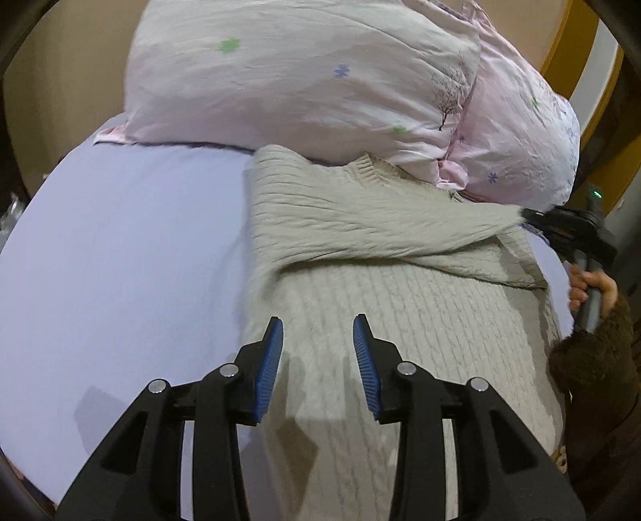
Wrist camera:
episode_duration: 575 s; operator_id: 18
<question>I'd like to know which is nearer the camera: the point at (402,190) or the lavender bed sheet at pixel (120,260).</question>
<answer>the lavender bed sheet at pixel (120,260)</answer>
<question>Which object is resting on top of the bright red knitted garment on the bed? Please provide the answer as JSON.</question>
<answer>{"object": null, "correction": "The knitted garment on the bed is cream-coloured, not bright red, and no object is resting on top of it."}</answer>
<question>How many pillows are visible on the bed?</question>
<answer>There are two pillows visible on the bed.</answer>
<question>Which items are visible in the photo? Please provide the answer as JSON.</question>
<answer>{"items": ["pillows", "bed sheet", "knitted garment", "black gripper jaws", "hand holding a black device", "dark fuzzy sleeve"]}</answer>
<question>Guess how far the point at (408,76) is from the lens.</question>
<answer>approximately 25.8cm</answer>
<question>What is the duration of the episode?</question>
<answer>575 seconds</answer>
